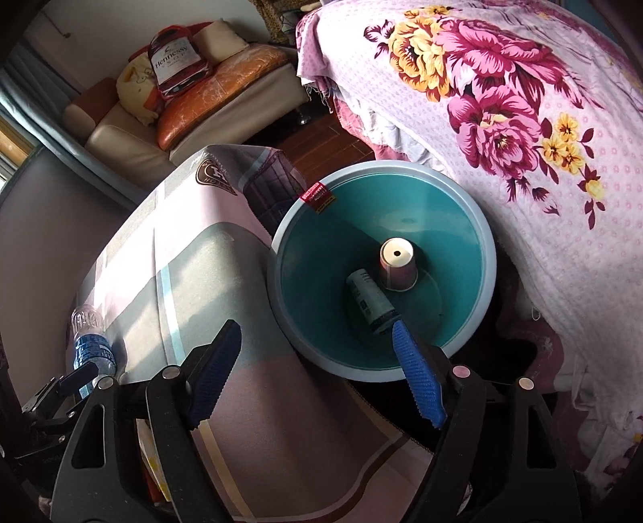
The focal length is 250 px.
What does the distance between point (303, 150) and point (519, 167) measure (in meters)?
0.94

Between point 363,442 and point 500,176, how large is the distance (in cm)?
32.3

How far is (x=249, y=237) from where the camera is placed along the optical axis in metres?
0.28

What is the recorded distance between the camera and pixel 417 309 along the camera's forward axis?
42.2 cm

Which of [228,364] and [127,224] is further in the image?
[127,224]

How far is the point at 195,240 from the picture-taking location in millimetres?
254

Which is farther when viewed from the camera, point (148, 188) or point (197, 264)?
point (148, 188)

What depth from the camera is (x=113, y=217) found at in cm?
84.4

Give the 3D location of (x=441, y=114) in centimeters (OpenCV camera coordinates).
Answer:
(15.5, -18.0, 24.1)

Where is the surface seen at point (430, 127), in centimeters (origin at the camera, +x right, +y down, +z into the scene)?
(15.5, -18.2, 28.0)

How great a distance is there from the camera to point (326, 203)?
0.993ft

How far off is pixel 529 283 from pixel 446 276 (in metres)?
0.15

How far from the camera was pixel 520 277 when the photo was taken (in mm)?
236

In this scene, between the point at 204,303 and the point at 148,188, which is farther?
the point at 148,188

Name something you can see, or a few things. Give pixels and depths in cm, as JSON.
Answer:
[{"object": "teal bin", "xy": [478, 257], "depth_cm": 20.9}]

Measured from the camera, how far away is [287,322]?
233 millimetres

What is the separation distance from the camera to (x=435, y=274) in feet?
1.33

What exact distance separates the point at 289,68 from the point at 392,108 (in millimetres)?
725
